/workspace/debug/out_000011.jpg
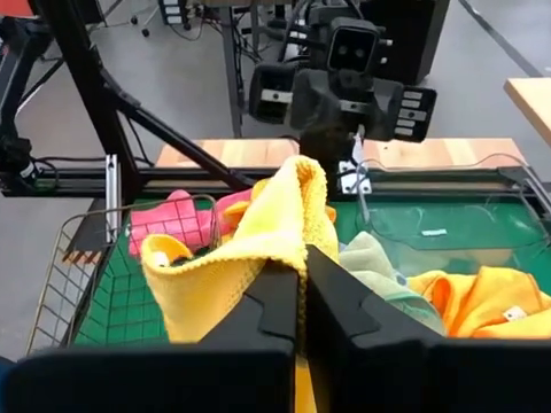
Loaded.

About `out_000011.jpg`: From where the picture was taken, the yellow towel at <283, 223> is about one hundred eleven millimetres away.
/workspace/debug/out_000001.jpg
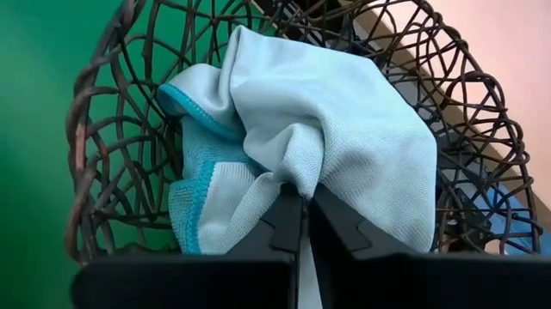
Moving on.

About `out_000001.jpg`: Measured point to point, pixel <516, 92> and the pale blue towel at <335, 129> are five hundred thirty-three millimetres apart.
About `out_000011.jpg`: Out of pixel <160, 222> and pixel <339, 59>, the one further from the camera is pixel <160, 222>.
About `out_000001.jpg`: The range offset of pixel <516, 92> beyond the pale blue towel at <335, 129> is three hundred fifty-eight millimetres.
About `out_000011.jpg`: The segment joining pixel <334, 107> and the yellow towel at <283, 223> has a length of three hundred three millimetres.
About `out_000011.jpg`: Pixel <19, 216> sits two thousand four millimetres from the camera.
